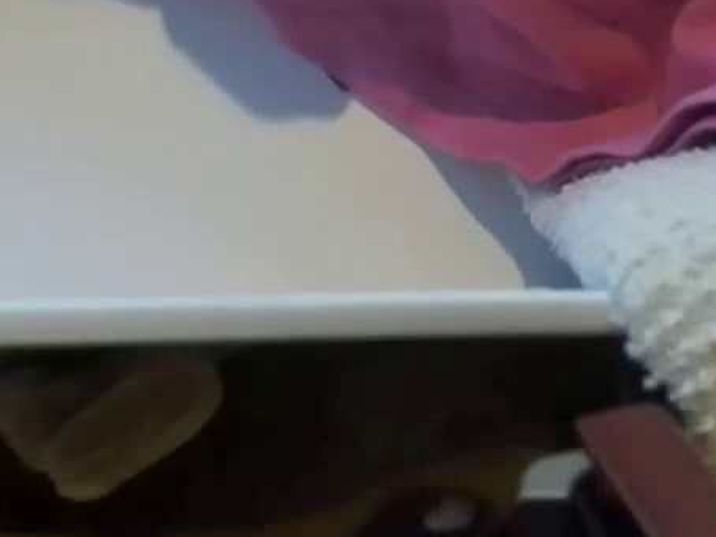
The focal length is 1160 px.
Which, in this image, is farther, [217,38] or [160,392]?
[217,38]

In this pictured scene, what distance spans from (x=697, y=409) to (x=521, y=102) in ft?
0.470

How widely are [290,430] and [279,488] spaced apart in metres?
0.013

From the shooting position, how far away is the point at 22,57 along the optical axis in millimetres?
327

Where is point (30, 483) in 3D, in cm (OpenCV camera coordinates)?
(-6.3, 4.3, 25.3)

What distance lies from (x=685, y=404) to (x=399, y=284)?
0.165 meters

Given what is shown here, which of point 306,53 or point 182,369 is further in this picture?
point 306,53

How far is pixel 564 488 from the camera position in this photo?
0.417 ft

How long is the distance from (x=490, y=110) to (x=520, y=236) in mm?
35

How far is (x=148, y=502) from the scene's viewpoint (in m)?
0.253

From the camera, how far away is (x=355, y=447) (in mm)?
237

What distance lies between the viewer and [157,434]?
234 millimetres

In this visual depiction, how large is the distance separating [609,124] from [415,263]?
0.072 meters

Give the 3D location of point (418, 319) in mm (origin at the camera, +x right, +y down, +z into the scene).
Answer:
(8, 6, 147)

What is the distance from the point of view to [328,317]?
0.152 m

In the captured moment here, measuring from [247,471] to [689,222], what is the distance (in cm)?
12.2

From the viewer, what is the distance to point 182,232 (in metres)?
0.319

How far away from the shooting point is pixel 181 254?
0.319 meters

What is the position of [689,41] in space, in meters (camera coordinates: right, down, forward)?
(0.068, -0.047, 0.232)

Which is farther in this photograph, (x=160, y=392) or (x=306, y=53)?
(x=306, y=53)

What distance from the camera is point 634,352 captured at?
15.1 cm
